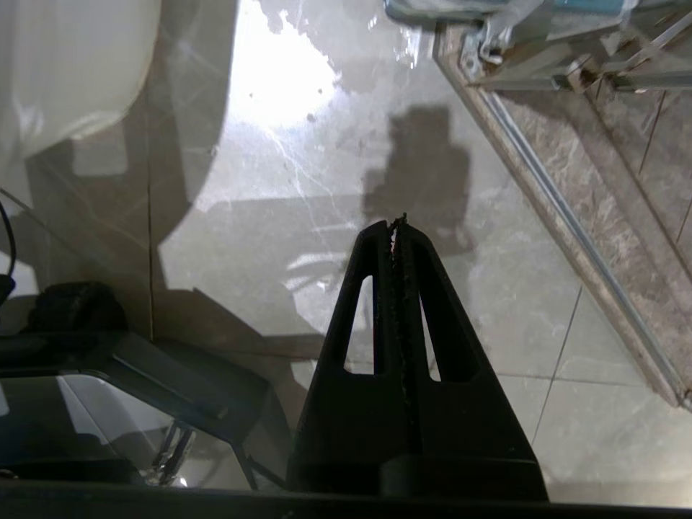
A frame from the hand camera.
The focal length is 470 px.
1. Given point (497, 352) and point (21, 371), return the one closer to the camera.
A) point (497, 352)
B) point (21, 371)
B)
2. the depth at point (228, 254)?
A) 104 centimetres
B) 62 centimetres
B)
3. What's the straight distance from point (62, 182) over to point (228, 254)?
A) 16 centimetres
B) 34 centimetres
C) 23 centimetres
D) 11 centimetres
C)
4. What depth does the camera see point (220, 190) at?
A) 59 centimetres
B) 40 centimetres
A)
